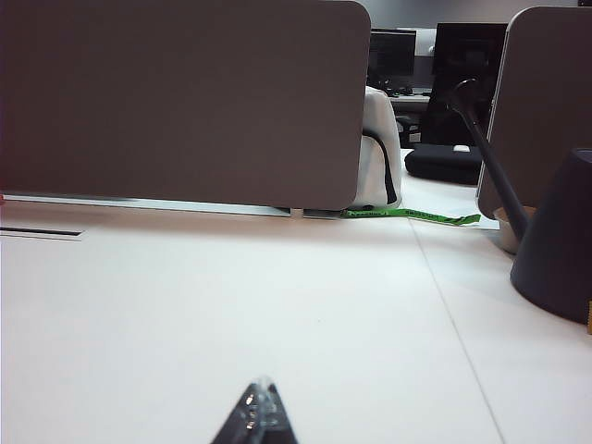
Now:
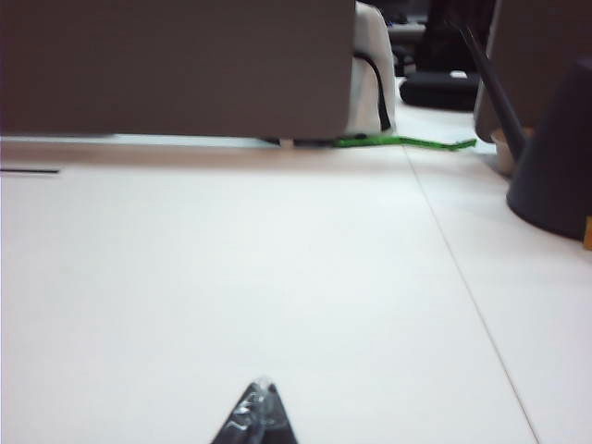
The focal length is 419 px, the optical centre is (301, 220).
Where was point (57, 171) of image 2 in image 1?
[77, 233]
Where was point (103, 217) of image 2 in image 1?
[117, 282]
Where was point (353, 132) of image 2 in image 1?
[361, 204]
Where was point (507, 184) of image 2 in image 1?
[511, 262]
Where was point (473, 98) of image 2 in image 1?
[476, 174]
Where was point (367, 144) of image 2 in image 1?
[374, 215]
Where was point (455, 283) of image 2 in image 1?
[460, 364]
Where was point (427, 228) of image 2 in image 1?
[432, 304]
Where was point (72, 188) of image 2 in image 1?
[90, 250]
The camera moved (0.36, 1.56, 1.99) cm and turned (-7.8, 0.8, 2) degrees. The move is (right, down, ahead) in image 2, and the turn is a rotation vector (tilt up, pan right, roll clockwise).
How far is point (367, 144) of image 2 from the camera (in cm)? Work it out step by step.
In image 1: (374, 215)
Lens distortion: small
With the camera's turn undone = (374, 215) rotated by (7.8, -0.8, -2) degrees = (368, 155)
Parallax in y = 155 - 144 = 11 px
Pixels from centre = 155 - 220 = -65 px
Depth = (focal length * move down - pixels from centre * move ahead) / parallax = (419 * 1.56 - (-65) * 1.99) / 11 = (653.64 - (-129.35)) / 11 = 782.99 / 11 = 71.2 cm
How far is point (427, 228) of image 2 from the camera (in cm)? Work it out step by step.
In image 1: (432, 304)
Lens distortion: small
With the camera's turn undone = (432, 304) rotated by (7.8, -0.8, -2) degrees = (425, 241)
Parallax in y = 241 - 228 = 13 px
Pixels from centre = 241 - 220 = 21 px
Depth = (focal length * move down - pixels from centre * move ahead) / parallax = (419 * 1.56 - 21 * 1.99) / 13 = (653.64 - 41.79) / 13 = 611.85 / 13 = 47.1 cm
